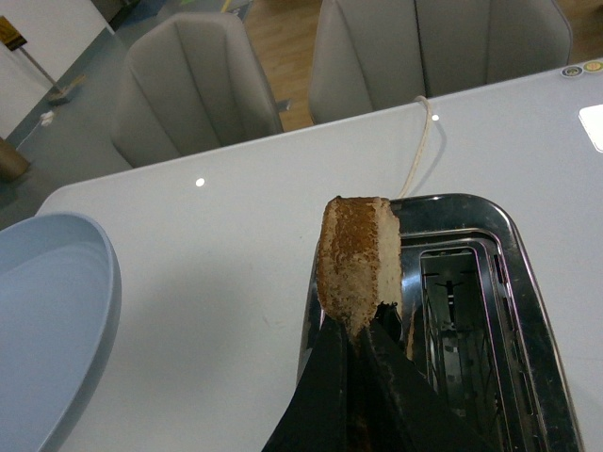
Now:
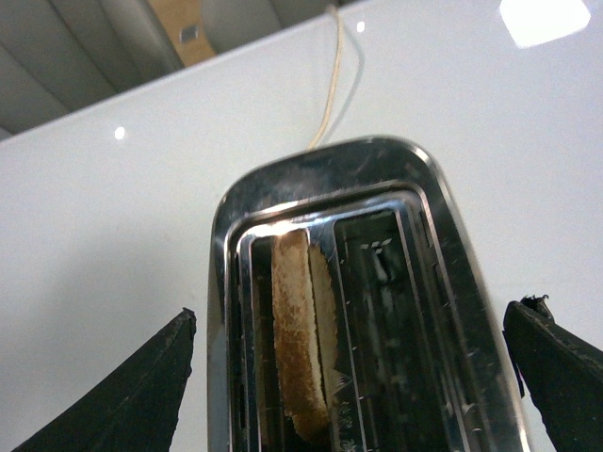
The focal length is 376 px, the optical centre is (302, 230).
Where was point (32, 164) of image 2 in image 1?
[149, 193]
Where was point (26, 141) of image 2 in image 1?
[148, 174]
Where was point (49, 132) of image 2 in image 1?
[167, 169]
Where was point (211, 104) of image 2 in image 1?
[306, 162]
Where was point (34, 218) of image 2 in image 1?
[142, 236]
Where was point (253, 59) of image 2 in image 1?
[348, 130]
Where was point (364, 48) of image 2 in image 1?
[448, 131]
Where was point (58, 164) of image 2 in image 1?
[170, 195]
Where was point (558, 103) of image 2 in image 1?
out of view
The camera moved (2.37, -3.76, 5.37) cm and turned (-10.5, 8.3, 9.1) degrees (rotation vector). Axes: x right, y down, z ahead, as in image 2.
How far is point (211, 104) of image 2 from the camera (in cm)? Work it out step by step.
Same point in image 1: (306, 162)
Lens distortion: small
Without the rotation = (306, 162) rotated by (10.5, -8.3, -9.1) degrees = (233, 91)
Disparity in x = 233 - 211 = 22 px
Pixels from centre = 233 - 302 = -69 px
Depth = (focal length * move right - pixels from centre * move ahead) / disparity = (376 * 2.37 - (-69) * 5.37) / 22 = (891.12 - (-370.53)) / 22 = 1261.65 / 22 = 57.3 cm
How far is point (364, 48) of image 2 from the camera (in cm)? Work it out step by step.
Same point in image 1: (448, 131)
Lens distortion: small
Without the rotation = (448, 131) rotated by (10.5, -8.3, -9.1) degrees = (373, 40)
Disparity in x = 373 - 364 = 9 px, too small to triangulate
Depth ~ 50.7 cm
